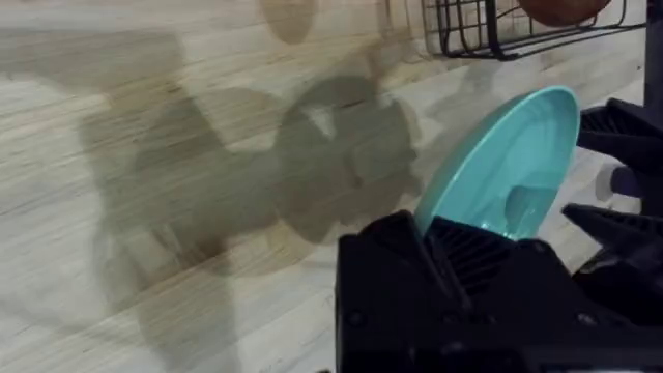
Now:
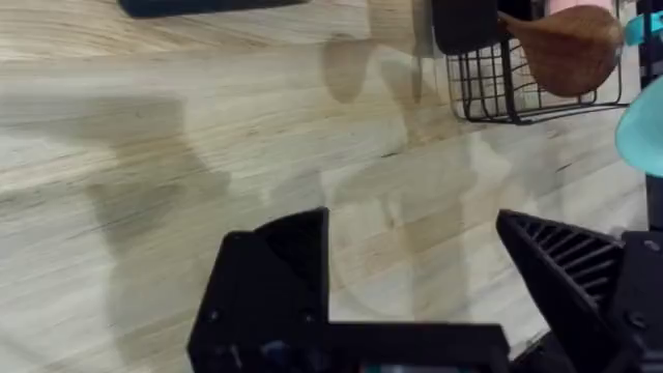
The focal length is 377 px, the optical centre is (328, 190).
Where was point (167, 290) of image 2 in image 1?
[90, 283]
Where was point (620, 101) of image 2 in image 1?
[623, 22]
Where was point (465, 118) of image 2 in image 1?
[442, 53]
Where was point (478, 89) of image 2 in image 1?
[456, 17]
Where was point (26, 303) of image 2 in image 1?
out of view
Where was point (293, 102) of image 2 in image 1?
[226, 46]
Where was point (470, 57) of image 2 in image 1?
out of view
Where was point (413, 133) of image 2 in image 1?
[381, 75]
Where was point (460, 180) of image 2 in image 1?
[437, 127]
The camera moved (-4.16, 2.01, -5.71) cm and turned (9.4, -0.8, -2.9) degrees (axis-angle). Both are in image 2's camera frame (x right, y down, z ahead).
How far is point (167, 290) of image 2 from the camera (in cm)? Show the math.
Same point in image 1: (90, 283)
Lens distortion: small
Without the rotation = (90, 283) rotated by (-9.4, 0.8, 2.9) degrees = (79, 338)
Parallax in x = 79 - 167 = -88 px
Pixels from centre = 79 - 328 = -249 px
Depth = (focal length · move right - pixels from centre · move ahead) / parallax = (377 · (-4.16) - (-249) · (-5.71)) / (-88) = (-1568.32 - 1421.79) / (-88) = -2990.11 / (-88) = 34.0 cm
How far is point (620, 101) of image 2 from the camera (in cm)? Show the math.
Same point in image 1: (623, 22)
Lens distortion: small
Without the rotation = (623, 22) rotated by (-9.4, 0.8, 2.9) degrees = (622, 105)
Parallax in y = 105 - 101 = 4 px, too small to triangulate
Depth ≈ 78.3 cm
